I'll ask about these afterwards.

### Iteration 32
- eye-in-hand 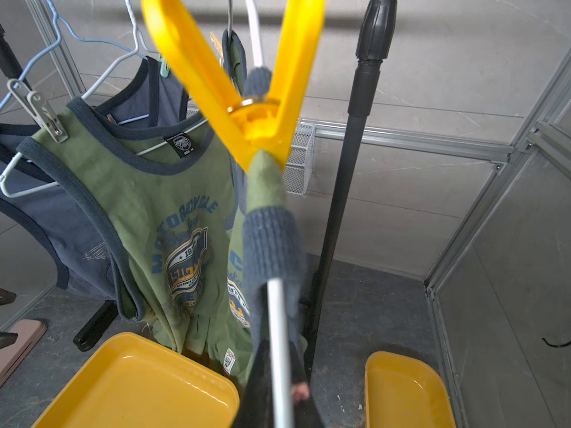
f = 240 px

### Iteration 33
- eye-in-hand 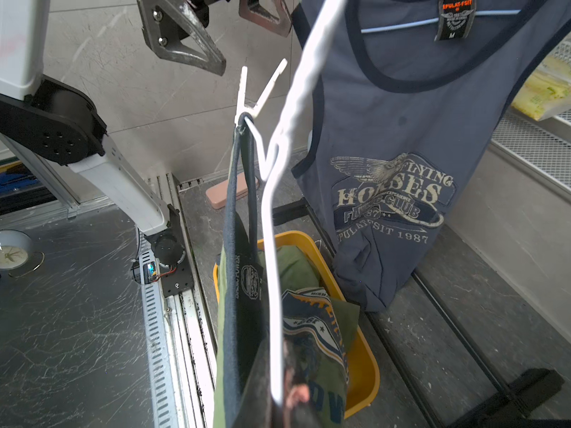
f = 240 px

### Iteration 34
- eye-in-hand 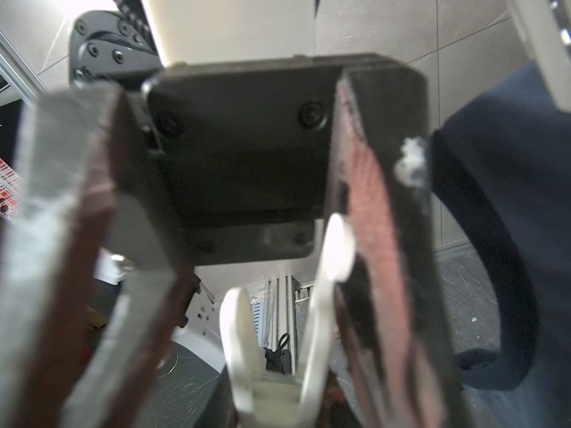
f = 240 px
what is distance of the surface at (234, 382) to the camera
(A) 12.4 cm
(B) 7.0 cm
B
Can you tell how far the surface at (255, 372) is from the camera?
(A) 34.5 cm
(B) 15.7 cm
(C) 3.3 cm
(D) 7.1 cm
D
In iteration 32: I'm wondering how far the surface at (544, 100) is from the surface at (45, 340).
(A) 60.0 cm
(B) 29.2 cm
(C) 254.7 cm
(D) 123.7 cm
D
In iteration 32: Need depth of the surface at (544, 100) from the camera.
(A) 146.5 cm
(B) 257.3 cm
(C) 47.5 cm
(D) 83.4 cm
C
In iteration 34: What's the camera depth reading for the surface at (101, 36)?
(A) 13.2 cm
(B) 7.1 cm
A
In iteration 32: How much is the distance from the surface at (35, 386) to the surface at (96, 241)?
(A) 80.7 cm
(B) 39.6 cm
B
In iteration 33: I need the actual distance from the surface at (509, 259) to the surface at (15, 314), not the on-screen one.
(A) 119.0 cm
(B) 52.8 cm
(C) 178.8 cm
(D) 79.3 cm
A
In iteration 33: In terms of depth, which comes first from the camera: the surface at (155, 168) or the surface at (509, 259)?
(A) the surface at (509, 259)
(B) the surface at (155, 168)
A
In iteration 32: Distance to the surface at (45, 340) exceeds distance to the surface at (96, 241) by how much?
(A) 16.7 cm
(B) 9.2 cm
A
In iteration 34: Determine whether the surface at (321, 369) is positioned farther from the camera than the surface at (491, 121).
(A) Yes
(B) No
B
